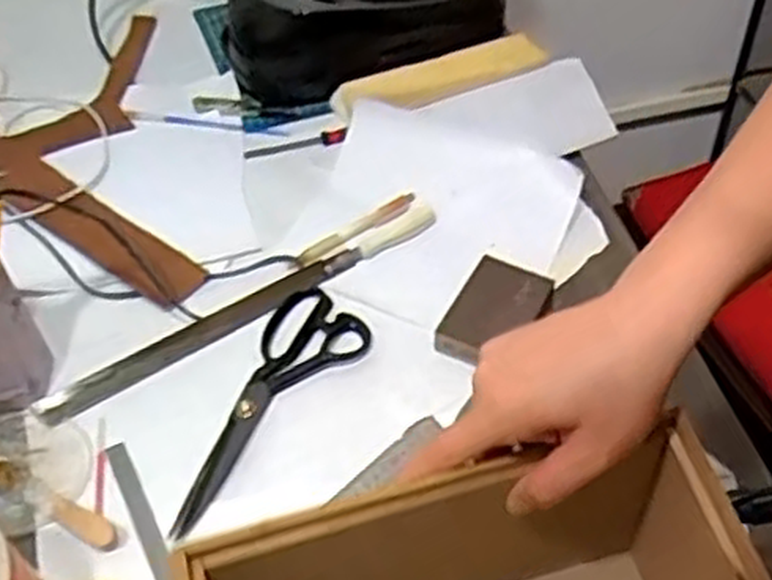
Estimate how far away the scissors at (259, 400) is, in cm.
71.9
